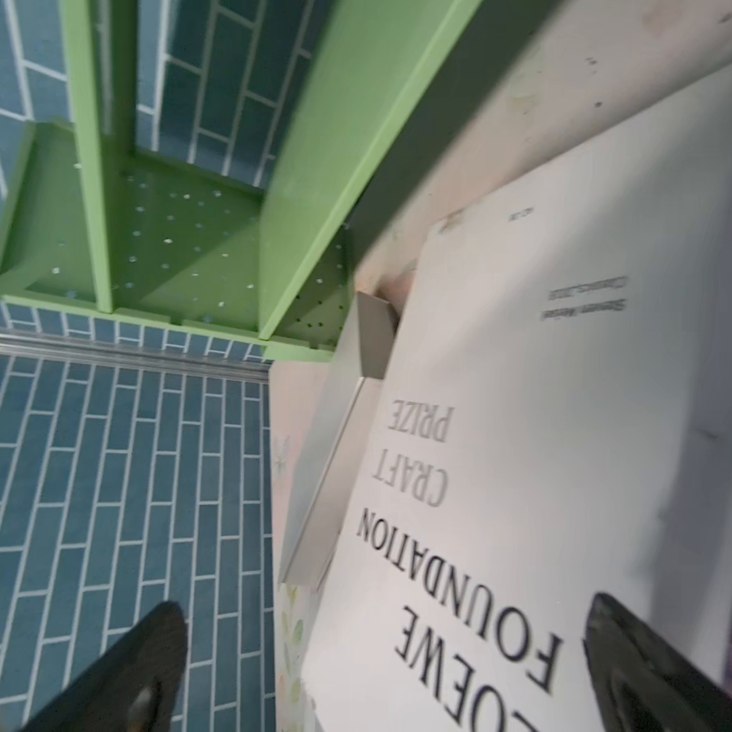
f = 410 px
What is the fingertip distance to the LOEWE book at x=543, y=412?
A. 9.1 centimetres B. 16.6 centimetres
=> A
